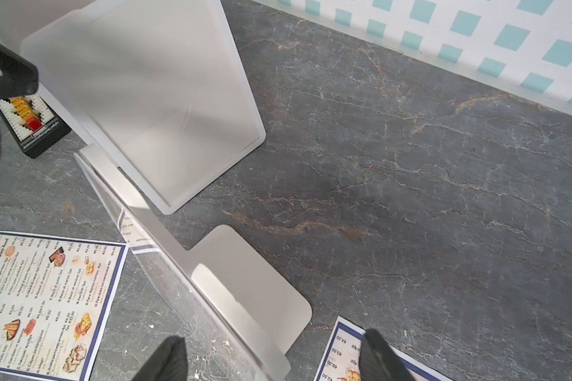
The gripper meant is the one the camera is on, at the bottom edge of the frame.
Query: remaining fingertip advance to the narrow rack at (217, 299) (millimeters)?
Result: 42 millimeters
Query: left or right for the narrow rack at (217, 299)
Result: left
